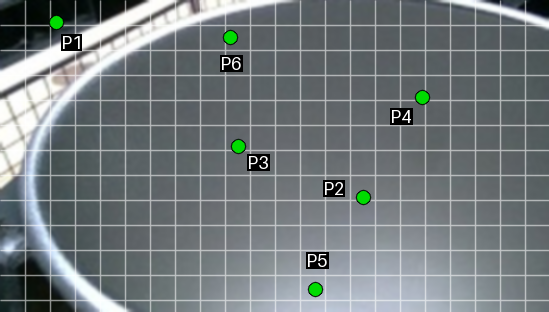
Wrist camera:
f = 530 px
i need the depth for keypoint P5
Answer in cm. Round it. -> About 13 centimeters
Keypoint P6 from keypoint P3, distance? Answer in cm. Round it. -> About 2 centimeters
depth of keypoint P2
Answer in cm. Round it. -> About 12 centimeters
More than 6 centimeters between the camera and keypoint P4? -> Yes
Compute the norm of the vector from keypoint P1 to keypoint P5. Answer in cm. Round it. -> About 279 centimeters
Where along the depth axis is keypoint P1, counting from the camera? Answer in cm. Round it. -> About 259 centimeters
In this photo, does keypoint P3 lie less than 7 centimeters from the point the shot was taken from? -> No
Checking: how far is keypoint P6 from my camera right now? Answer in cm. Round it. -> About 9 centimeters
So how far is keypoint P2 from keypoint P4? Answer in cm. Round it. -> About 3 centimeters
